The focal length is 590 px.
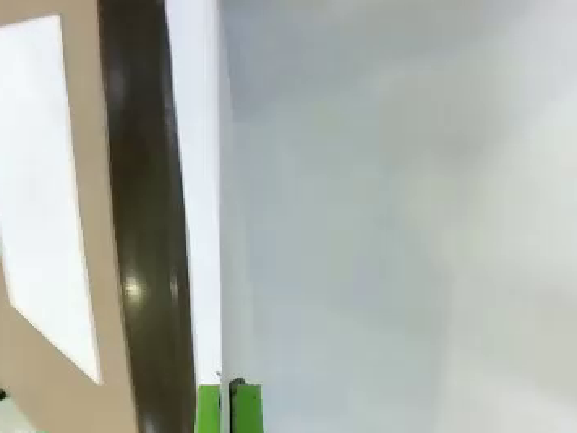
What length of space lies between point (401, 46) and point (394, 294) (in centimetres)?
8.7

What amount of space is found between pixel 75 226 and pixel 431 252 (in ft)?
0.98

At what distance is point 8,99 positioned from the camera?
46.7 centimetres

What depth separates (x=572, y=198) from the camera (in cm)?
15.5

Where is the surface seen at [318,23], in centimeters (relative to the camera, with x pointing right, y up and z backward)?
(1.2, 7.1, -20.7)

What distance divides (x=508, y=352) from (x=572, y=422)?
0.03 meters

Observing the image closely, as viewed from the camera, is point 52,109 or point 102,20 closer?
point 102,20

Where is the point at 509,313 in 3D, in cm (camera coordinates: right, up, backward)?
(7.1, -3.0, -17.7)

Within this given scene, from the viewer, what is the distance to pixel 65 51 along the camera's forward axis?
36.8 cm

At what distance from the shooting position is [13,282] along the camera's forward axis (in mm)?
563

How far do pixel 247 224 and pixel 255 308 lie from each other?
0.133 feet

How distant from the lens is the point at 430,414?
207mm

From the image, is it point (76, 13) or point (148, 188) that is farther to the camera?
point (76, 13)

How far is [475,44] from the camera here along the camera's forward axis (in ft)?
0.55

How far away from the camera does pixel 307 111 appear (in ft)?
0.73

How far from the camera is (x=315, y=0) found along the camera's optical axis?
0.21 meters

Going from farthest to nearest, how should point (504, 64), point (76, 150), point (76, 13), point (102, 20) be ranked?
point (76, 150)
point (76, 13)
point (102, 20)
point (504, 64)

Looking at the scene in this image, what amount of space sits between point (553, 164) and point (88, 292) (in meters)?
0.35

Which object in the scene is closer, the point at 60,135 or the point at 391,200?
the point at 391,200

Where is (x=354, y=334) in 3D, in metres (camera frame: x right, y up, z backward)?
(0.026, -0.047, -0.228)

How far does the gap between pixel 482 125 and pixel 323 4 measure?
7.4cm

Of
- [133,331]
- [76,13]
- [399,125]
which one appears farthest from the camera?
[76,13]

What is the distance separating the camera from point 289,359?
260 millimetres
